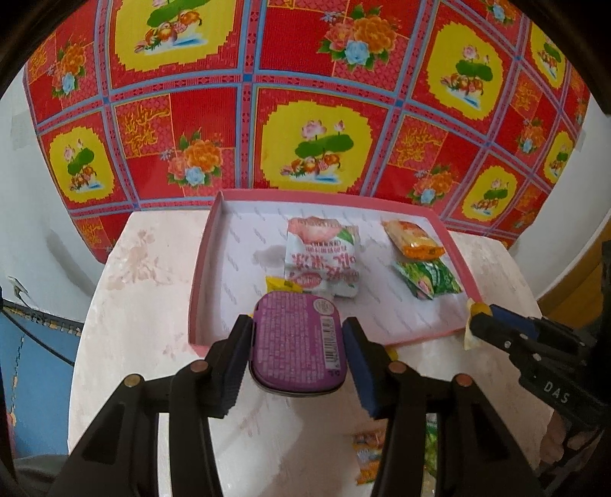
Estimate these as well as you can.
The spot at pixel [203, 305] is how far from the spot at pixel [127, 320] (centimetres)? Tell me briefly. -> Estimated: 7.7 cm.
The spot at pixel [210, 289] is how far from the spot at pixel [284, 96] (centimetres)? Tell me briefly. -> Estimated: 18.7 cm.
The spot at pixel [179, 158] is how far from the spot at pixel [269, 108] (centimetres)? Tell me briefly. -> Estimated: 10.7 cm.
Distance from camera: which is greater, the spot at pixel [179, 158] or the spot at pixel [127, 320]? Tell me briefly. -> The spot at pixel [179, 158] is the farther one.
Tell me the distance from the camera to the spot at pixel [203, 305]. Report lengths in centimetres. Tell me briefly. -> That's 17.9 cm.
